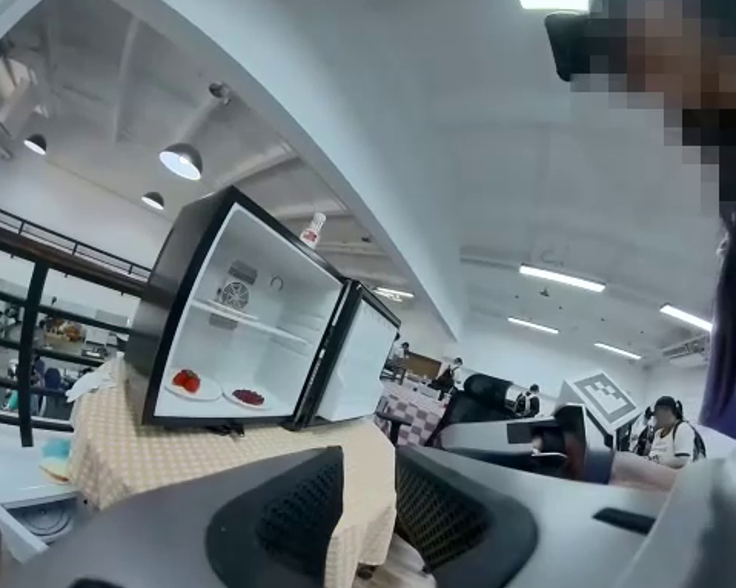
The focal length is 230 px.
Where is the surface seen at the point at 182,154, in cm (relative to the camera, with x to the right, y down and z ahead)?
(-194.9, -157.8, 197.5)

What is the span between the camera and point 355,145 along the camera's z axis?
1718 mm

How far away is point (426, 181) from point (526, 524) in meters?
3.121

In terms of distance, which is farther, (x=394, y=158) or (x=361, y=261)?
(x=361, y=261)

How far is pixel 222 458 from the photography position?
348mm

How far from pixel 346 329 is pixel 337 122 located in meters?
1.615

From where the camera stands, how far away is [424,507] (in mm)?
69

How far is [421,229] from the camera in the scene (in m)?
2.882

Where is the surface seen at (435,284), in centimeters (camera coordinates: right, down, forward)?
(108.4, -16.2, 369.1)

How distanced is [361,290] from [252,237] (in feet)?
1.099

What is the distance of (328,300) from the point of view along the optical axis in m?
0.693

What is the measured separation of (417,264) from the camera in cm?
298.9

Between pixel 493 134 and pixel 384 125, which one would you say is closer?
pixel 384 125

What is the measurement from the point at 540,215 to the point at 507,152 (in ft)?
3.542

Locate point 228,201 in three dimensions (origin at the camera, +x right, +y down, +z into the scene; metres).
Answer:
(-0.250, -0.175, 0.383)

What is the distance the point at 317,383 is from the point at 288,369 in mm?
108

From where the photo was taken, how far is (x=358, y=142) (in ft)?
5.709

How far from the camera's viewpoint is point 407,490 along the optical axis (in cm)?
8.2

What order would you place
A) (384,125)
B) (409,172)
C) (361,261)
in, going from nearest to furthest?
(384,125)
(409,172)
(361,261)

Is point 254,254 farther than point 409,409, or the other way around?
point 409,409

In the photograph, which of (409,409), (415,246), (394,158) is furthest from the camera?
(415,246)

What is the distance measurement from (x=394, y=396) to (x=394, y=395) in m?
0.013

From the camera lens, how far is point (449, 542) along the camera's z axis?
0.168 ft
